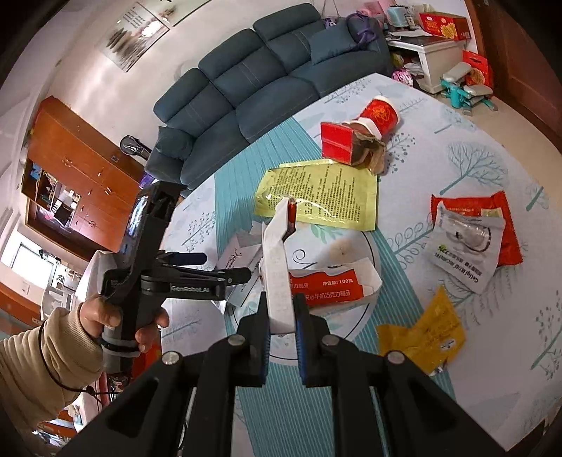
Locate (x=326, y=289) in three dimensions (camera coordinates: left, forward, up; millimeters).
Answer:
(-31, 146, -33)

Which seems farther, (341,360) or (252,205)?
(252,205)

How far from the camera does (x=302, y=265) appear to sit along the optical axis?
25.1cm

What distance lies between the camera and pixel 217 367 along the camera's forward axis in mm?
61

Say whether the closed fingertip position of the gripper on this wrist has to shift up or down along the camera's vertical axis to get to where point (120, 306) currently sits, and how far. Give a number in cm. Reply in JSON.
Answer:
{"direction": "down", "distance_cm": 2.4}

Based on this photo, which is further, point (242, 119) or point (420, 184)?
point (242, 119)

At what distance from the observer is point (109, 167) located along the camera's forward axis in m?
1.63

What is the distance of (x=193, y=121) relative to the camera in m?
1.57

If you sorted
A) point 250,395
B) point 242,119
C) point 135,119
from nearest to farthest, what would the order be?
1. point 250,395
2. point 242,119
3. point 135,119

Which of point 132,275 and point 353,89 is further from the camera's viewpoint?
point 353,89

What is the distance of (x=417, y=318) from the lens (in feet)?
0.52

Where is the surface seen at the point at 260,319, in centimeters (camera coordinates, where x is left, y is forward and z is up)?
(1.0, 9.6, -3.6)

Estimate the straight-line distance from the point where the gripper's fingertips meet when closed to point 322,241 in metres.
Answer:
0.14

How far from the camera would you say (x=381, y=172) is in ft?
0.81

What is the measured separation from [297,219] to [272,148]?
8.53 inches

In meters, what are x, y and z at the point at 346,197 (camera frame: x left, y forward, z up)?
(-0.075, 0.238, 0.052)

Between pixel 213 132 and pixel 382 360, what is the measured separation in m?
1.81

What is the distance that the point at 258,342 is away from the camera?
0.263 ft

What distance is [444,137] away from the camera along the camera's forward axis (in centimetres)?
21.0

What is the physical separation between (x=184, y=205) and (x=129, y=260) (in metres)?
0.38

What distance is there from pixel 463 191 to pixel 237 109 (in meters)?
1.81

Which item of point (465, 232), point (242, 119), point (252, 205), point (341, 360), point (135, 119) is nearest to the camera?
point (341, 360)

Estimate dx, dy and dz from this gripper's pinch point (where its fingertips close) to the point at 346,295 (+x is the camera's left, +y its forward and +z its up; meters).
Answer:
(-0.044, 0.013, -0.001)

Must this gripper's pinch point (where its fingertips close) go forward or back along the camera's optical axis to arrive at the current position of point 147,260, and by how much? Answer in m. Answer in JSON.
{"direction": "forward", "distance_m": 0.037}

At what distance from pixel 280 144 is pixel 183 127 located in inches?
66.97

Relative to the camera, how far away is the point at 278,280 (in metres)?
0.12

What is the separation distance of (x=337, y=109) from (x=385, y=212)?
0.26 meters
